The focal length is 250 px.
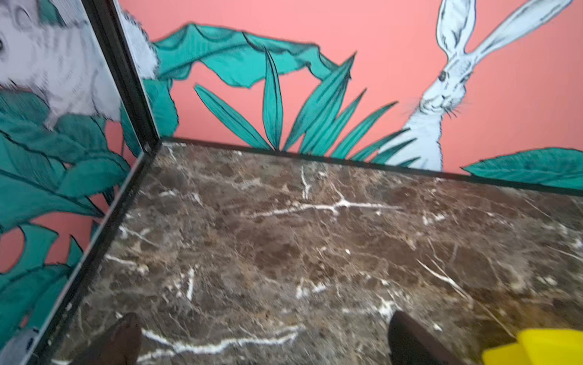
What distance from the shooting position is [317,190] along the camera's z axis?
44.6 centimetres

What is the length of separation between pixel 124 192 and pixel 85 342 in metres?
0.203

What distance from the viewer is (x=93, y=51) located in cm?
33.6

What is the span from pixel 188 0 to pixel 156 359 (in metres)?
0.426

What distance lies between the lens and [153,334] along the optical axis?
0.908 feet

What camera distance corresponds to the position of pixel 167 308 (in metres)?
0.296

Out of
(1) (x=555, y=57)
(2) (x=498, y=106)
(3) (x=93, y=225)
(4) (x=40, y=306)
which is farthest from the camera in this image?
(2) (x=498, y=106)

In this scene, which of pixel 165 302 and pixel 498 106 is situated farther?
pixel 498 106

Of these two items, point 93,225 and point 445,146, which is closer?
point 93,225

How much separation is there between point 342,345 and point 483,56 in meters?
0.427

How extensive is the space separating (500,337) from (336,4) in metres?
0.457

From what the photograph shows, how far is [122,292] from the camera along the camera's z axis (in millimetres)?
298

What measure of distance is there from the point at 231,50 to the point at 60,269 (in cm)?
37.9

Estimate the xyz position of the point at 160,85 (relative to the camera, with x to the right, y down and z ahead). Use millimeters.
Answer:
(-227, -156, 411)

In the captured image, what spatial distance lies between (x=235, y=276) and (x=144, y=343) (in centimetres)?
12.4

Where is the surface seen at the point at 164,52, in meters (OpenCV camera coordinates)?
(-0.202, -0.192, 0.377)

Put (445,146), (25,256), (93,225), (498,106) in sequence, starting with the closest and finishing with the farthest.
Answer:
(25,256), (93,225), (498,106), (445,146)

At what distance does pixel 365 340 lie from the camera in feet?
1.043

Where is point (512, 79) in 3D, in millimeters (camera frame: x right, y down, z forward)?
(340, -149, 430)

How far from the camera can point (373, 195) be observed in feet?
1.511

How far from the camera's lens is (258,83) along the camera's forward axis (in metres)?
0.413

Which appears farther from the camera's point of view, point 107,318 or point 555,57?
point 555,57

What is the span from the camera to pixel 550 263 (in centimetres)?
43.9
